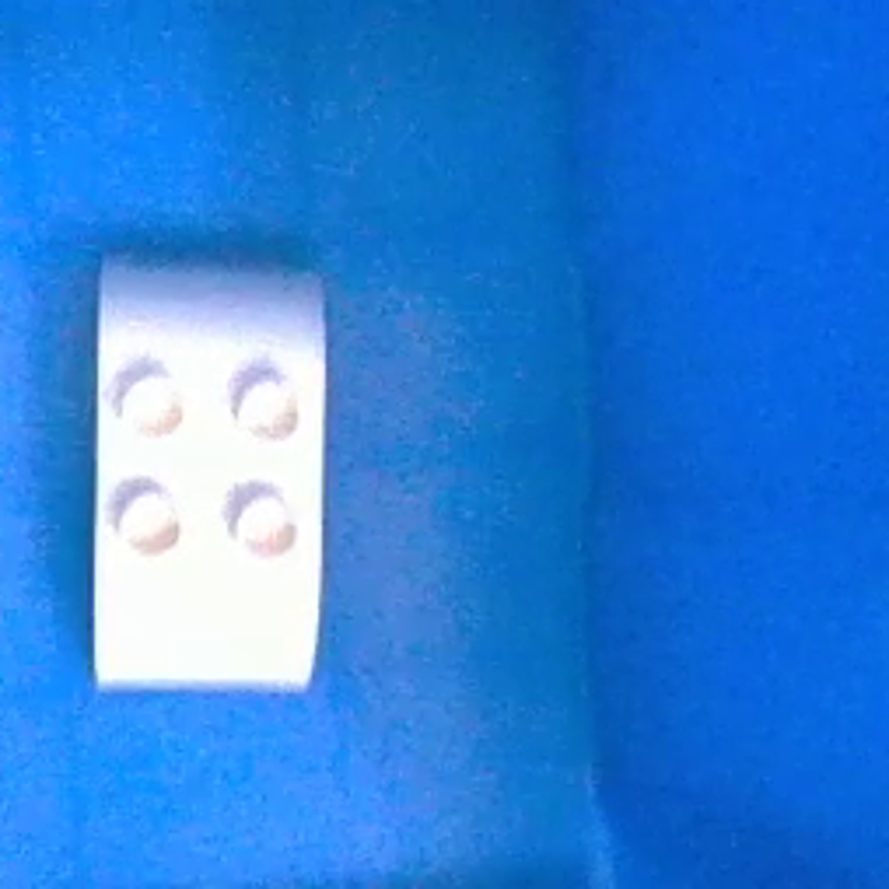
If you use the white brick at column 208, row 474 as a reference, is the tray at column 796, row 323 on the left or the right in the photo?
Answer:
right
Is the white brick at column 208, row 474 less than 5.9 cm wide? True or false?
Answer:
True.
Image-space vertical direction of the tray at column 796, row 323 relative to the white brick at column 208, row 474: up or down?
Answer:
up
